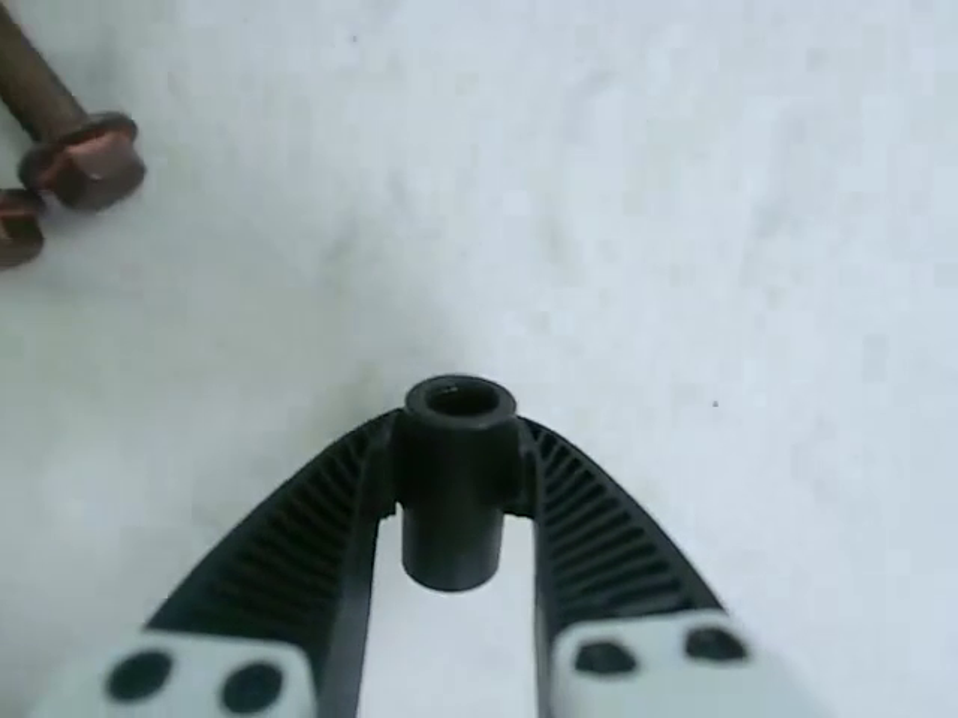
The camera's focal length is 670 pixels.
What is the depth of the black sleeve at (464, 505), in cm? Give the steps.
True size ≈ 4.0 cm
Endpoints: (464, 376), (464, 590)
Size in the image = 590 − 376 = 214 px
Distance = focal length × true size / size in the image = 670 × 4.0 / 214 = 12.5 cm
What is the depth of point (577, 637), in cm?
8.2
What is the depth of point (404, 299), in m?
0.148
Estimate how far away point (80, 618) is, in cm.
14.7
